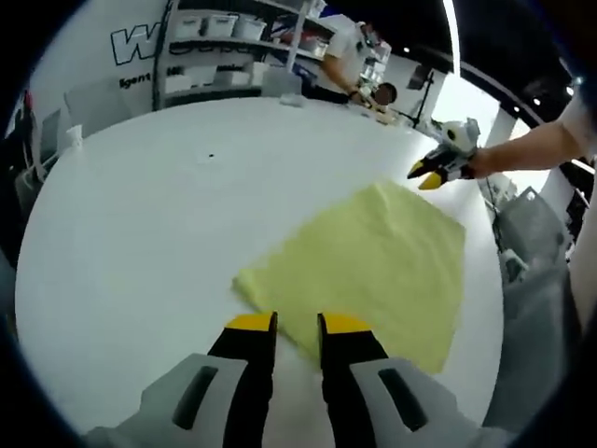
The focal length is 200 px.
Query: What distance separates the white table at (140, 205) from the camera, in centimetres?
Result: Approx. 19.7 centimetres.
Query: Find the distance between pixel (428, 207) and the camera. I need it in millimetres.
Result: Approx. 341 millimetres.
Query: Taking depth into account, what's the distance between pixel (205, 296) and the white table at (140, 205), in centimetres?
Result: Approx. 16.6 centimetres.
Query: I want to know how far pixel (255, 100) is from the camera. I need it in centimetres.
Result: Approx. 80.5 centimetres.
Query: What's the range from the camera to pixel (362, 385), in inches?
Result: Approx. 1.8 inches.
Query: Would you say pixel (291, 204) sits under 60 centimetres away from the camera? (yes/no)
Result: Yes.
